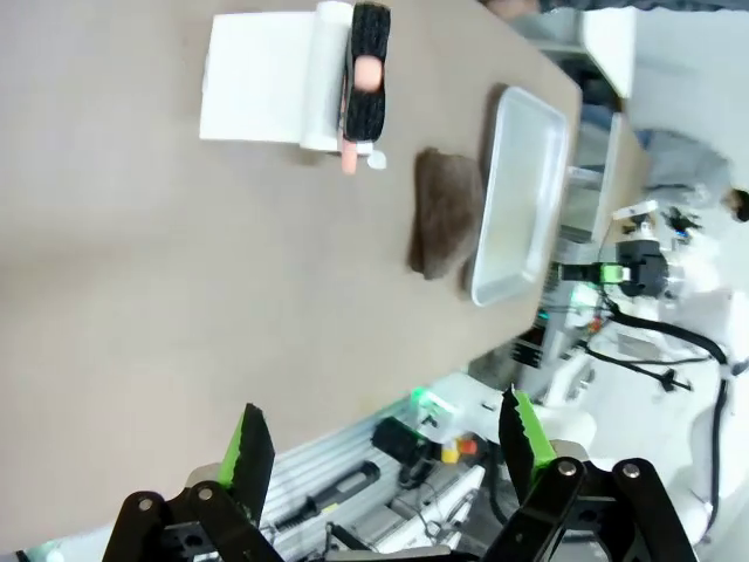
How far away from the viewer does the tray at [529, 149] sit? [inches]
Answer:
Close to 28.1 inches.
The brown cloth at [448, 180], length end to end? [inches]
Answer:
Around 6.2 inches, longest side.
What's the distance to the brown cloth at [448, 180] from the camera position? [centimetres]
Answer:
It's about 52.9 centimetres away.
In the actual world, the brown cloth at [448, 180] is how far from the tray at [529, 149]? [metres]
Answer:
Estimated: 0.288 metres.
